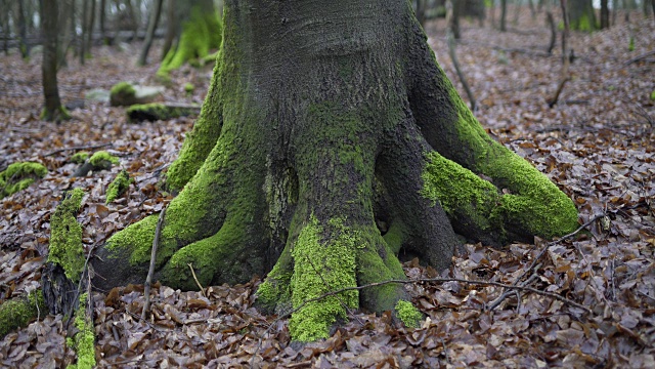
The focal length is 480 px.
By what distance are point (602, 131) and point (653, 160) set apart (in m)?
2.20

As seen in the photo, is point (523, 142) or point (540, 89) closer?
point (523, 142)

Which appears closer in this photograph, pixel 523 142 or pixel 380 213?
pixel 380 213

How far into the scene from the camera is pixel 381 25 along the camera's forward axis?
173 inches

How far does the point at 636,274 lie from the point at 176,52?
1600cm

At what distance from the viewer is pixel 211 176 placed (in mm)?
4797

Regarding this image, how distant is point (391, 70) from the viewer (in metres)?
4.50

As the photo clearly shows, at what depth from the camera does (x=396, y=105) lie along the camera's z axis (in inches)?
178

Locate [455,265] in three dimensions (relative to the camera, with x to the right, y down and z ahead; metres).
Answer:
(1.20, 0.76, 4.44)

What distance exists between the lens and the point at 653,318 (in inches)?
125

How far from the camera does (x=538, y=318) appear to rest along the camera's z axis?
3.49 metres

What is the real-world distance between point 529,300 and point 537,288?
174mm

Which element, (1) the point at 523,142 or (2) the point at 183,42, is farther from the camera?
(2) the point at 183,42

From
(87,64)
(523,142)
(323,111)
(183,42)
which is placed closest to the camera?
(323,111)

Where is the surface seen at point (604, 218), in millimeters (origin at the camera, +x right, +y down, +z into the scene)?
(2586, 320, 4441)

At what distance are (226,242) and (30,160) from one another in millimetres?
5220

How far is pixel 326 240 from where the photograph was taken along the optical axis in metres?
4.11

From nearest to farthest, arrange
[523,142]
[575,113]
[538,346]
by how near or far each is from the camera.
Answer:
[538,346], [523,142], [575,113]

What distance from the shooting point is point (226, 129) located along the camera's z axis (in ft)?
15.8

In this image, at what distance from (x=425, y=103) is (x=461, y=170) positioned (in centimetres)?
80

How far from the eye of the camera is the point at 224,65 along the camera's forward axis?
16.2 feet

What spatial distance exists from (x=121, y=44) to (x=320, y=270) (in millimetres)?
28577

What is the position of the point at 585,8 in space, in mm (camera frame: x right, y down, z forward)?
(11327, -7694, 20844)
